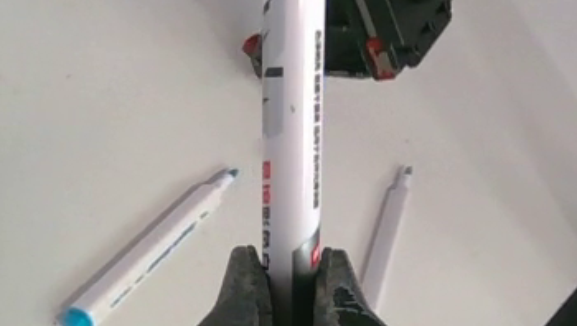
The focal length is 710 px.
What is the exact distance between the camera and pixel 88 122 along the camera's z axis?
0.326 meters

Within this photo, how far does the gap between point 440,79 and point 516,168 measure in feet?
0.257

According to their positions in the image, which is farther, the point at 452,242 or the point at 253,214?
the point at 452,242

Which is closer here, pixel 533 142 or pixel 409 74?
pixel 409 74

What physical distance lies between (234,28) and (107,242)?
14.7 centimetres

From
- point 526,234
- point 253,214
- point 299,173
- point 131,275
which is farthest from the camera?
point 526,234

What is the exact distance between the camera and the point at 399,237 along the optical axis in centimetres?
39.0

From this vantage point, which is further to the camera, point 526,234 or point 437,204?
point 526,234

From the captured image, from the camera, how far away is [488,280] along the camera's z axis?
16.24 inches

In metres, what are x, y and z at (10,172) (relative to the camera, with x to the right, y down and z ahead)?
(-0.116, 0.004, 0.299)

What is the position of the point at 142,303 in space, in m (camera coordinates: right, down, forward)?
(-0.062, 0.061, 0.303)

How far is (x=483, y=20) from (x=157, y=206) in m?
0.305

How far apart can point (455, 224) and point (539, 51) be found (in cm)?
19.7

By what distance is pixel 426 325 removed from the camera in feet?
1.232

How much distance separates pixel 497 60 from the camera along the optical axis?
50.7 centimetres

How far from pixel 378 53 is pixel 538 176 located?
0.753ft

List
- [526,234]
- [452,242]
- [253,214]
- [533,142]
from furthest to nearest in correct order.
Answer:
1. [533,142]
2. [526,234]
3. [452,242]
4. [253,214]

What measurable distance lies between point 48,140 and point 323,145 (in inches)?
5.79

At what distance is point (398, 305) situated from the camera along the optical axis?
371 mm

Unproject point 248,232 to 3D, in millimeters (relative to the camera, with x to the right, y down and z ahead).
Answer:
(-19, 34, 344)

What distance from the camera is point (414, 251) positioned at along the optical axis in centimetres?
39.3

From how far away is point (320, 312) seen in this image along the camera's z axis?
4.14 inches

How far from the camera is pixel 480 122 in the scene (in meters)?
0.468
